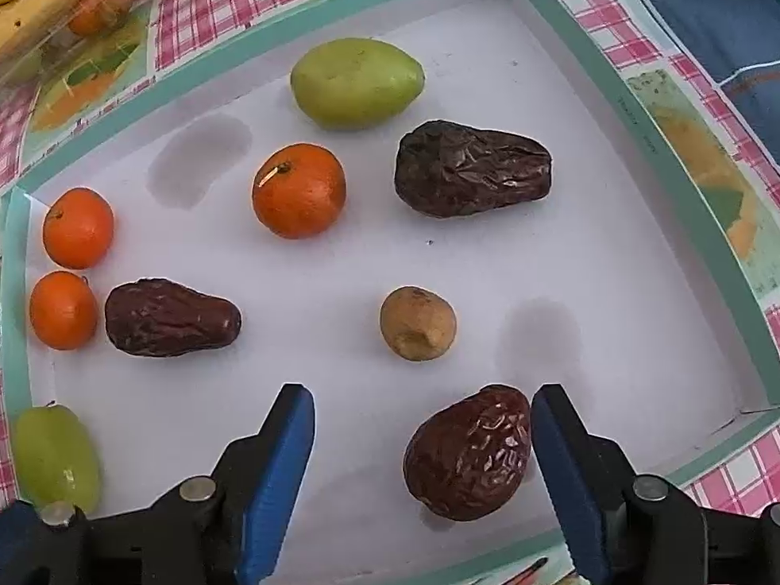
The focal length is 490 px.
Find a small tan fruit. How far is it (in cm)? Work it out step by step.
Pixel: (418, 325)
Edges: (380, 323), (456, 323)
Size in pixels = 456 - 380 = 76 px
Real size ~ 2.3 cm
Depth = focal length * real size / size in pixels = 490 * 2.3 / 76 = 14.8 cm
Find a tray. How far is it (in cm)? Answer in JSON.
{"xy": [612, 288], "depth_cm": 15.5}
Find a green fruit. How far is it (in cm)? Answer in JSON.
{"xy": [348, 84], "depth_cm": 16.2}
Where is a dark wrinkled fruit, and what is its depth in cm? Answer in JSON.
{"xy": [467, 458], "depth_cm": 12.2}
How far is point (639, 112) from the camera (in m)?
0.148
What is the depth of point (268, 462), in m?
0.083
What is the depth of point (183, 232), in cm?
18.7
